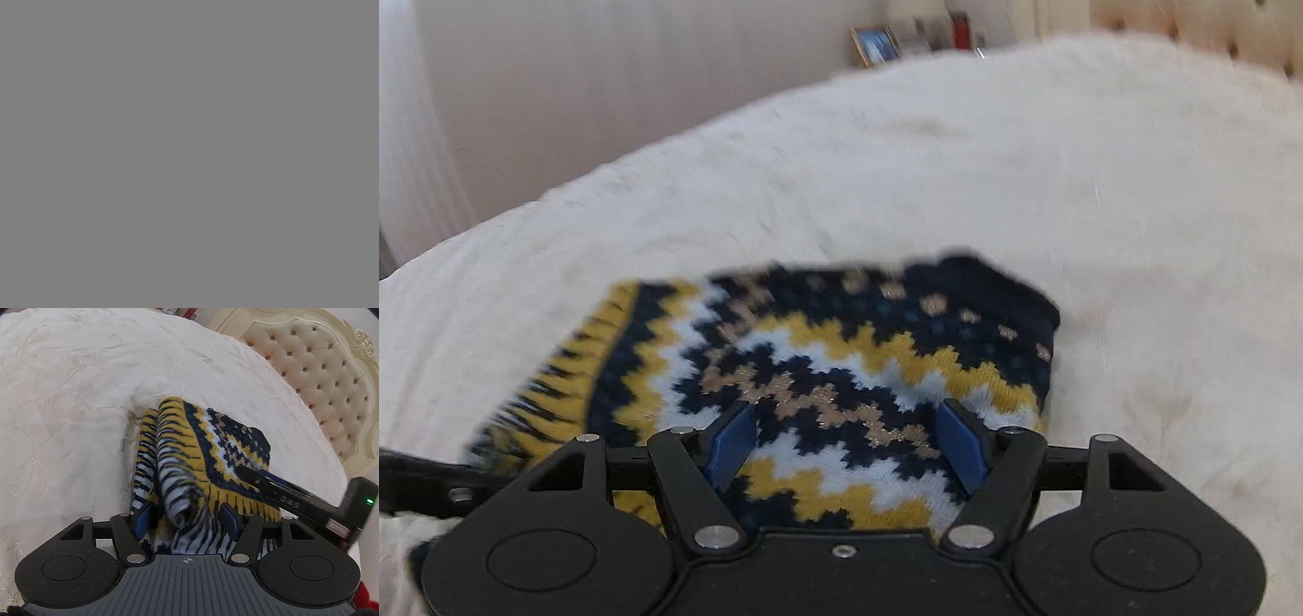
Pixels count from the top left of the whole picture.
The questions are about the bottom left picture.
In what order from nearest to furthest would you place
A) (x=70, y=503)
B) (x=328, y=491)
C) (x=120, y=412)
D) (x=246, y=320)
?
(x=70, y=503), (x=120, y=412), (x=328, y=491), (x=246, y=320)

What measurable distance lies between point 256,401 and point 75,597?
586 millimetres

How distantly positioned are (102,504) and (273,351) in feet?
4.20

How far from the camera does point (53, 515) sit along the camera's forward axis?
0.10 m

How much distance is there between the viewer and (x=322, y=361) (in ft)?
2.46

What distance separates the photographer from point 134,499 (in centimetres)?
14.5

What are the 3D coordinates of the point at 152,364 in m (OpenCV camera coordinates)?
(-0.063, -0.177, 0.267)

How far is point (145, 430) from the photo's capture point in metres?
0.19

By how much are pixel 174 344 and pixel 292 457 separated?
0.45m

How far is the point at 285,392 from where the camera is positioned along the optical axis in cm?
77.3

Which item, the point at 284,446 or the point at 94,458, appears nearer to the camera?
the point at 94,458

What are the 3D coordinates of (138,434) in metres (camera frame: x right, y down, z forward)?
(-0.054, -0.036, 0.188)

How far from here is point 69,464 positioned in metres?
0.13

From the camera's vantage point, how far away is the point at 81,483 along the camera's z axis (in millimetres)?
130

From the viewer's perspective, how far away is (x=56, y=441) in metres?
0.13

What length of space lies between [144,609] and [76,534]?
65 millimetres

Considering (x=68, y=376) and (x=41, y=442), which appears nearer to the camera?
(x=41, y=442)
